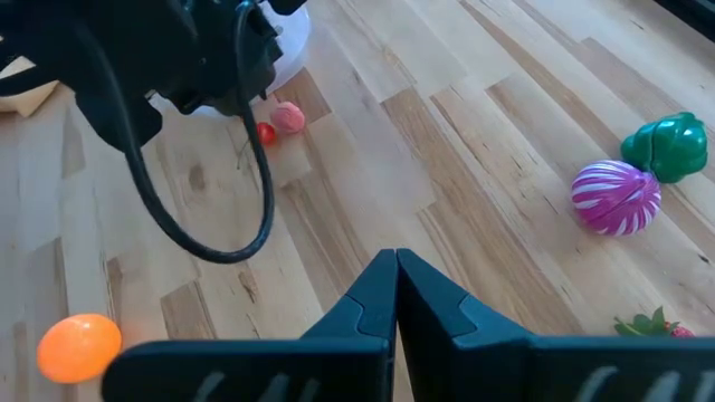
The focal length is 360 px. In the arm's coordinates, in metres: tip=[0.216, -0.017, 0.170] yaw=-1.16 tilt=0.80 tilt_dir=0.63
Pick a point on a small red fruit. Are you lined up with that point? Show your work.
Small red fruit: pixel (269, 135)
Going straight down, the gripper lands at: (428, 325)
Error right in the picture: about -0.146 m
Error up in the picture: about 0.185 m
Picture right, in the arm's axes = (cos(yaw), sin(yaw)) = (cos(-1.16), sin(-1.16)) = (0.399, -0.917)
Picture up, in the arm's axes = (-sin(yaw), cos(yaw)) = (0.917, 0.399)
Move = error right * picture right + error up * picture up = -0.146 * (0.399, -0.917) + 0.185 * (0.917, 0.399) = (0.111, 0.208) m
Goal = tip + move = (0.216, -0.017) + (0.111, 0.208) = (0.327, 0.191) m
Distance to move = sqrt(0.111^2 + 0.208^2) = 0.236 m
Lined up (within 0.02 m)? 0.236 >= 0.02, so no
